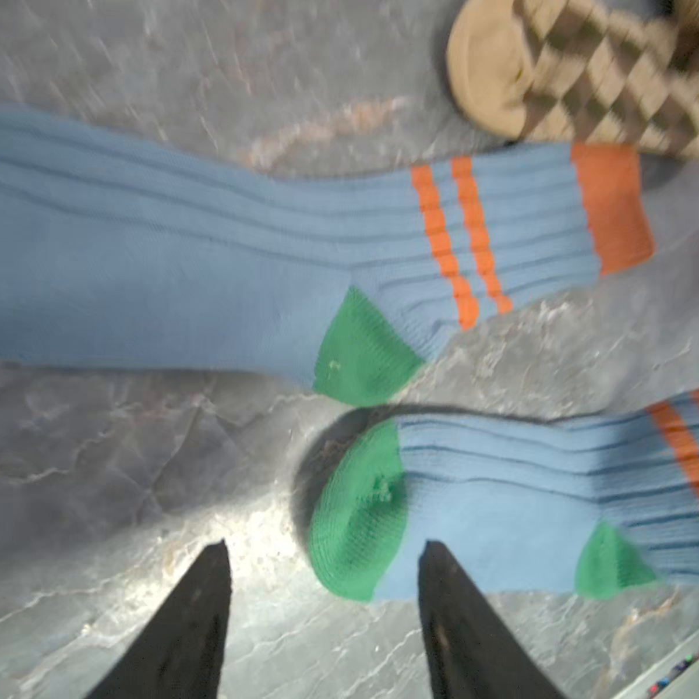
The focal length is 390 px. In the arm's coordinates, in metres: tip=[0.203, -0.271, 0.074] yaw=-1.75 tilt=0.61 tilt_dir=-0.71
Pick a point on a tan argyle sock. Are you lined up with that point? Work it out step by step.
Tan argyle sock: at (561, 69)
Spot straight below the gripper: (264, 491)
Offset right in the picture ≈ 0.140 m
Offset up in the picture ≈ 0.178 m
Picture right, in the arm's axes = (cos(yaw), sin(yaw)) = (cos(-1.75), sin(-1.75)) = (-0.178, -0.984)
Picture up, in the arm's axes = (-sin(yaw), cos(yaw)) = (0.984, -0.178)
Move = offset right · picture right + offset up · picture up = 0.140 · (-0.178, -0.984) + 0.178 · (0.984, -0.178) = (0.150, -0.169) m
Goal = tip + move = (0.203, -0.271) + (0.150, -0.169) = (0.353, -0.440) m
Length of the move = √(0.150² + (-0.169)²) = 0.226 m
Lined up (within 0.02 m)? 0.226 ≥ 0.02, so no
